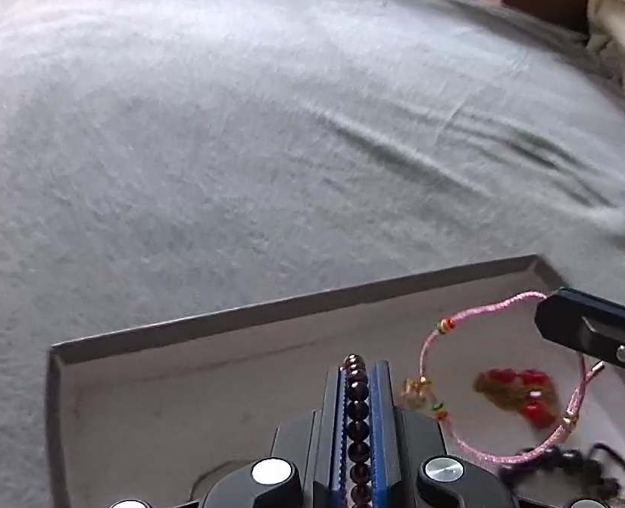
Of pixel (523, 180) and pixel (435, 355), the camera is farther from pixel (523, 180).
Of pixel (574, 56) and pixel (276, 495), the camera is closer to pixel (276, 495).
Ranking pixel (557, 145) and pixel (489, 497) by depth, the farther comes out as pixel (557, 145).
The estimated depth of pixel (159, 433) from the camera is 0.187 metres.
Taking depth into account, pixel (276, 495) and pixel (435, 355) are 0.194 metres apart.
